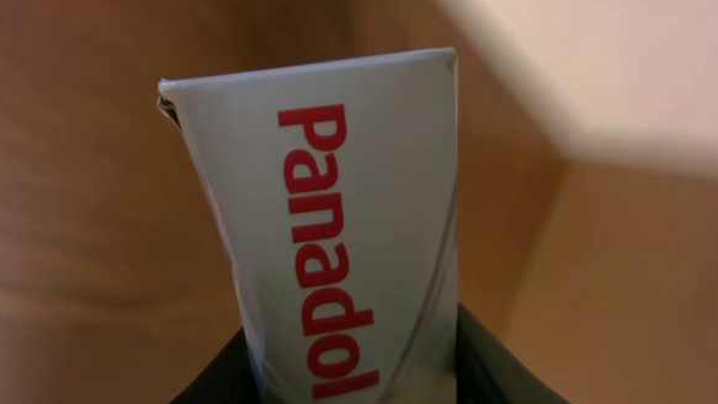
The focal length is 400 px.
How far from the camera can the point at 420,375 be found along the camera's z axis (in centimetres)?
7.8

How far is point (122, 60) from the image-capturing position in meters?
0.21

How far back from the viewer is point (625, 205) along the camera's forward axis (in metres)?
0.51

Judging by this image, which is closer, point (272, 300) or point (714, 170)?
point (272, 300)

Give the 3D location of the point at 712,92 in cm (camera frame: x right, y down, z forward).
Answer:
(34.7, -10.8, 39.2)

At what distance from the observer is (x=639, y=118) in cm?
49.9

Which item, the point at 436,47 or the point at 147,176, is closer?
the point at 147,176

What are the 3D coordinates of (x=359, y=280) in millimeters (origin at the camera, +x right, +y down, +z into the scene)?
(0, 14, 70)

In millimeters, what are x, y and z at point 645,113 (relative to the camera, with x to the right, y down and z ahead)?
(346, -107, 481)

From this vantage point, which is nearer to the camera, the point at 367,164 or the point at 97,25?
the point at 367,164

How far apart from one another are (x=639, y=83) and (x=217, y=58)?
1.410 ft

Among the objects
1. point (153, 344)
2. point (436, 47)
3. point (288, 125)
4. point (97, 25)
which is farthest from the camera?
point (436, 47)

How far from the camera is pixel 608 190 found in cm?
52.6

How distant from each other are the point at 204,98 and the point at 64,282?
0.23m

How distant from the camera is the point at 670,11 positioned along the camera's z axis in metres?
0.31

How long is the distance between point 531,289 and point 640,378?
145 millimetres

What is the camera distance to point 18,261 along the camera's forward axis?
0.21m

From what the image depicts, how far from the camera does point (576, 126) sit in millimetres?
534

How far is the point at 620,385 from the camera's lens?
44.5 centimetres

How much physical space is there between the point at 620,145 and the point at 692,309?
0.713 ft

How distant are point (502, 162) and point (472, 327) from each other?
409mm

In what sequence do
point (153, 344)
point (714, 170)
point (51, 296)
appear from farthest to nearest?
point (714, 170)
point (153, 344)
point (51, 296)

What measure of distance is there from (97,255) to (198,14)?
6.16 inches
